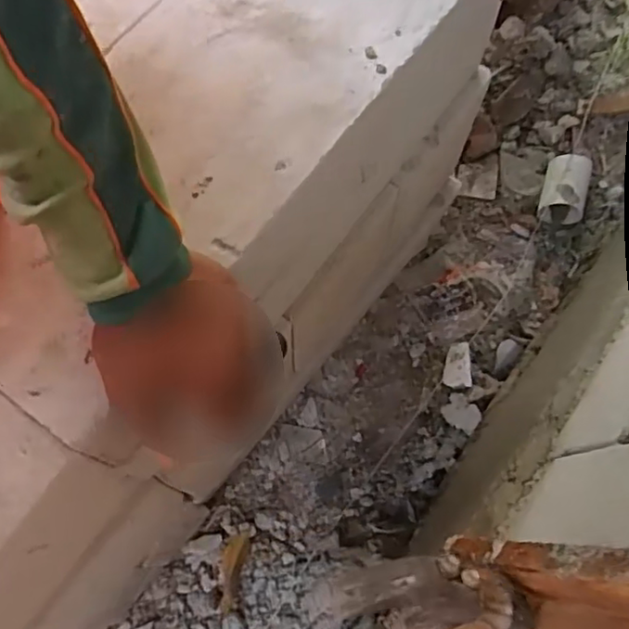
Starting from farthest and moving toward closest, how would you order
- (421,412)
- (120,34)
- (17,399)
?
(421,412) > (120,34) > (17,399)

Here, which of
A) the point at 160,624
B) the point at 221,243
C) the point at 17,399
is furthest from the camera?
the point at 160,624

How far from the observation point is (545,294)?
3.469ft

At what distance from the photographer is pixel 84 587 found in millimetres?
579

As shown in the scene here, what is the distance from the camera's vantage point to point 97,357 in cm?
40.7

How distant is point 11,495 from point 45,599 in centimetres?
18.8

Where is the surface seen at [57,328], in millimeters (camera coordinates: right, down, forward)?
(-172, 10, 408)

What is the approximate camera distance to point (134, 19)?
501 millimetres

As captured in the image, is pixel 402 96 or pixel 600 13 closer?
pixel 402 96

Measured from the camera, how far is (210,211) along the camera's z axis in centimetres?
44.6

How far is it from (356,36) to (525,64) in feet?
2.52

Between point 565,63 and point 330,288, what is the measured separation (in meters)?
0.79

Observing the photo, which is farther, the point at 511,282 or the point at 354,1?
the point at 511,282

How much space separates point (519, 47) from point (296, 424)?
802 millimetres

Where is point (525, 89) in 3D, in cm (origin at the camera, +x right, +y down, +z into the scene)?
(39.5, -42.1, 114.6)

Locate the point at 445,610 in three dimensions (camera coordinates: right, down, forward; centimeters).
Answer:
(7.1, 16.1, 33.2)

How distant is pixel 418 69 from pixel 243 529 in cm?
69.6

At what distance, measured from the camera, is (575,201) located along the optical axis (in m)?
1.06

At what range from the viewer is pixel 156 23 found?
50.0cm

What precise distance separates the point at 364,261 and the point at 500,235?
0.48 m

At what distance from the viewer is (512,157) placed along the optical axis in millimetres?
1164

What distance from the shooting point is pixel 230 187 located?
0.45 meters

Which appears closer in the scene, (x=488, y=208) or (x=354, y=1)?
(x=354, y=1)
